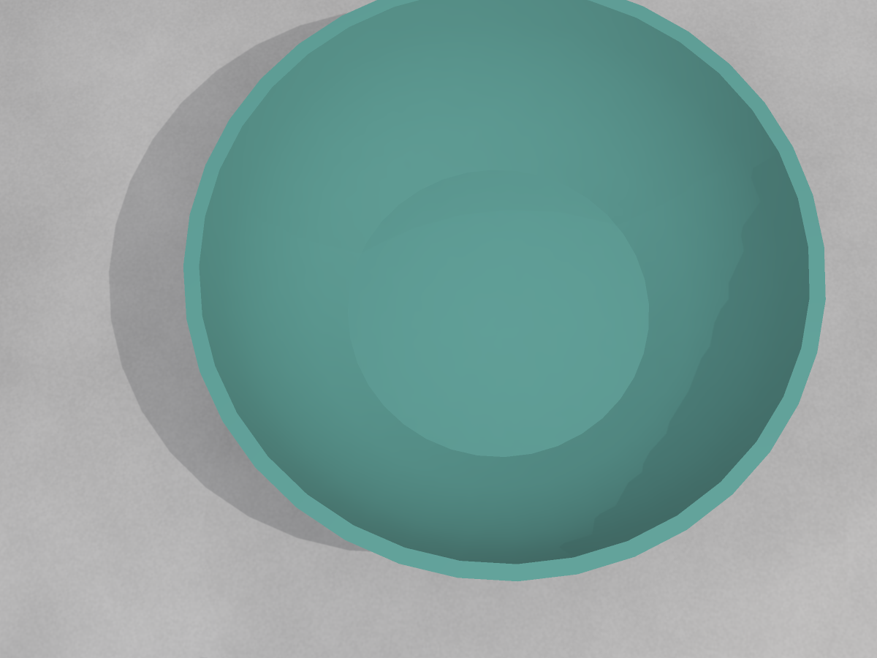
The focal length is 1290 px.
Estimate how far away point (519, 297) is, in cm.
27.5
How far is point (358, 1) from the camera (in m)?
0.301
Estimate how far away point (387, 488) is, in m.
0.251
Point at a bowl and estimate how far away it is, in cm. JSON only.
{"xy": [504, 282], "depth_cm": 27.6}
